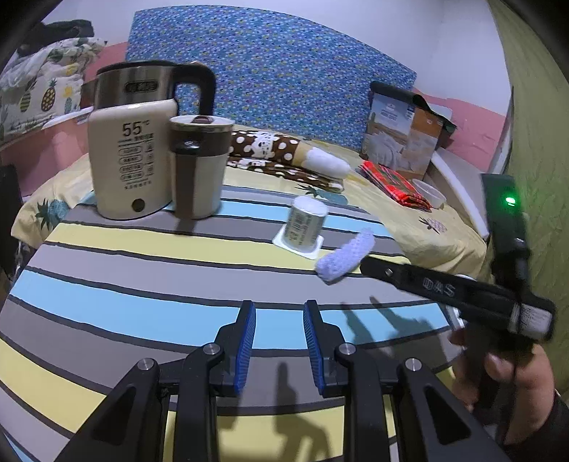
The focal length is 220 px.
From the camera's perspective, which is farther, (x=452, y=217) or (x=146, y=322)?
(x=452, y=217)

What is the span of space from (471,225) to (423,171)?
0.488 meters

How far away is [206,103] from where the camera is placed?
0.297 m

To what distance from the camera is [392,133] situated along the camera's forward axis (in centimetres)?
113.1

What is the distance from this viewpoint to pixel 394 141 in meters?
1.128

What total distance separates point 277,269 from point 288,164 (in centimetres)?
53.6

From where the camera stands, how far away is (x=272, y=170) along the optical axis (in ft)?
2.341

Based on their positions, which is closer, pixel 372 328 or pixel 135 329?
pixel 135 329

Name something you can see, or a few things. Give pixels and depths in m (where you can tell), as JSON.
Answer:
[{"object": "steel kettle", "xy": [139, 86], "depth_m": 0.185}, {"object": "lavender textured packet", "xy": [345, 256], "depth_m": 0.261}, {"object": "upside-down white yogurt cup", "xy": [306, 223], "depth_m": 0.271}, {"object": "brown-and-cream lidded mug", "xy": [199, 166]}, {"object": "striped table", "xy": [139, 285], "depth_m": 0.185}]

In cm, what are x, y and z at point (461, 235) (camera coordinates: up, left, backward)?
(-0.3, -81.8, -79.0)

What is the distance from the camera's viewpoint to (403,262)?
0.341 metres

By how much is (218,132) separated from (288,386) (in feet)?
0.900

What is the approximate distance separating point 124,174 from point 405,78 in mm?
1823

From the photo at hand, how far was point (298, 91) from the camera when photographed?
46.81 inches

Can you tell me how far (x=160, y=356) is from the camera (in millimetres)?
137

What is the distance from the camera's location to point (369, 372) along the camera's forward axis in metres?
0.061

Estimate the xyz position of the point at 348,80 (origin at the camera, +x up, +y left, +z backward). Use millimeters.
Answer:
(1002, -419, -1180)
